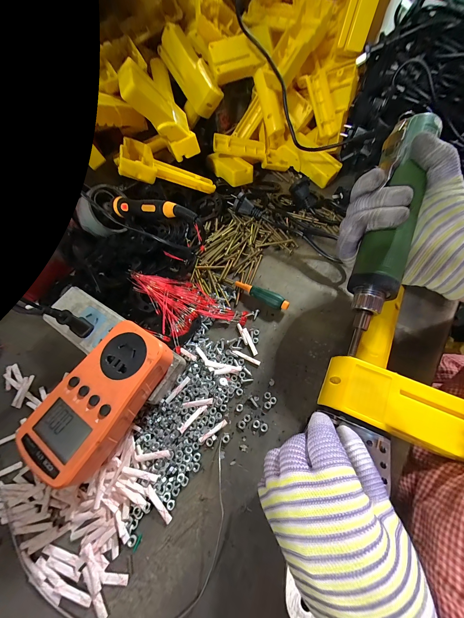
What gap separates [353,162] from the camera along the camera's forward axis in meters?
0.40

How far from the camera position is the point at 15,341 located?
0.29 metres

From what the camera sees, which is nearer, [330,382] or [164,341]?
[330,382]

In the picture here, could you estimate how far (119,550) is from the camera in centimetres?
18.6

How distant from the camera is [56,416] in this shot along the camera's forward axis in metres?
0.18

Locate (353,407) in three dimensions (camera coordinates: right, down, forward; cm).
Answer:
(9.9, 8.1, 18.5)

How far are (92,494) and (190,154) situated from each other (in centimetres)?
44.4

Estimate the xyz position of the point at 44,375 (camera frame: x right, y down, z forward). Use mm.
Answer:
(-220, 78, 265)

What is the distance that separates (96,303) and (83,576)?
0.24 metres

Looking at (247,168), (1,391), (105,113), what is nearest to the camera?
(1,391)

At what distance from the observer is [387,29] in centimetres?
35.6

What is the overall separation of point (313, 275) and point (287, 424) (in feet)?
0.64

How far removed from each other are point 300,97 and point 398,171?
29.0 centimetres

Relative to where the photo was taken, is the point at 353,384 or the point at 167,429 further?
the point at 167,429

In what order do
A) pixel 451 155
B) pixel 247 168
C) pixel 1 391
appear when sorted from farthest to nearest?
pixel 247 168 → pixel 1 391 → pixel 451 155

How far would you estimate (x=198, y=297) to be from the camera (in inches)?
11.55

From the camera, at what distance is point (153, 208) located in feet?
0.83

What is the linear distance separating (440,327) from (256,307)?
217mm

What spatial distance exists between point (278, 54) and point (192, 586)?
0.63 meters

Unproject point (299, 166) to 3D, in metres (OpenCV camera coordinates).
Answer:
(0.121, -0.255, 0.406)

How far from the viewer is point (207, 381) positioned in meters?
0.24

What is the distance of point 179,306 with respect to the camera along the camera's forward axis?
0.921ft

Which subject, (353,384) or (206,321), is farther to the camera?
(206,321)
